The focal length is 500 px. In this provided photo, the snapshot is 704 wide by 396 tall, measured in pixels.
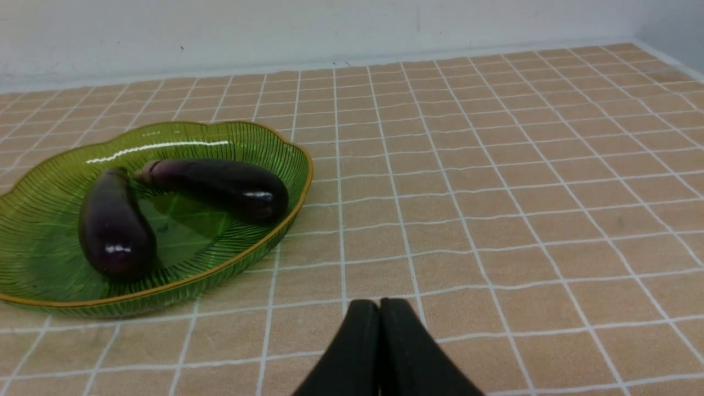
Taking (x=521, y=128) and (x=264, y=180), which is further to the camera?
(x=521, y=128)

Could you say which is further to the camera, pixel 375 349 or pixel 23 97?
pixel 23 97

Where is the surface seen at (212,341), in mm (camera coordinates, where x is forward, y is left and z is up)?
(307, 92, -82)

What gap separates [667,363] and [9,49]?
2.785 ft

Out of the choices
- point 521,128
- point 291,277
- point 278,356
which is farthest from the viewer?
point 521,128

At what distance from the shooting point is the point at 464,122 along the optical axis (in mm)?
542

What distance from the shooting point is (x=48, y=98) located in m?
0.686

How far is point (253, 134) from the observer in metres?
0.459

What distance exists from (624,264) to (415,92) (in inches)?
13.89

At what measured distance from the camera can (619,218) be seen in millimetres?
385

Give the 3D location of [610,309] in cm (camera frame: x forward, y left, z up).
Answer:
(31.0, -15.3, -6.3)

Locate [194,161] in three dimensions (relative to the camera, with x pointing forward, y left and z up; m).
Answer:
(0.401, 0.135, 0.036)

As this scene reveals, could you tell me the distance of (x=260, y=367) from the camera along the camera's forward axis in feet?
0.947

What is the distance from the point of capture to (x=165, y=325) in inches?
12.56

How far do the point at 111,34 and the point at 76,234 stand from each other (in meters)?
0.412

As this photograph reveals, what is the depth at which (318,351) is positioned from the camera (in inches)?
11.63

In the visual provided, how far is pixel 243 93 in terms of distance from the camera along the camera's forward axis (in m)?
0.660

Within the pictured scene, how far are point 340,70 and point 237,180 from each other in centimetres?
38.3

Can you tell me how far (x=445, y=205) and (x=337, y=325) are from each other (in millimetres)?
151

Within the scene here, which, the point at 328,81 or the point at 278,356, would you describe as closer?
the point at 278,356

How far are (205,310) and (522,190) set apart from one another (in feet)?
0.890

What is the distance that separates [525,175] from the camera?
1.458 feet

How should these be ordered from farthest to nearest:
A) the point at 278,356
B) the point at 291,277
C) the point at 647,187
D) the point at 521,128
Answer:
1. the point at 521,128
2. the point at 647,187
3. the point at 291,277
4. the point at 278,356
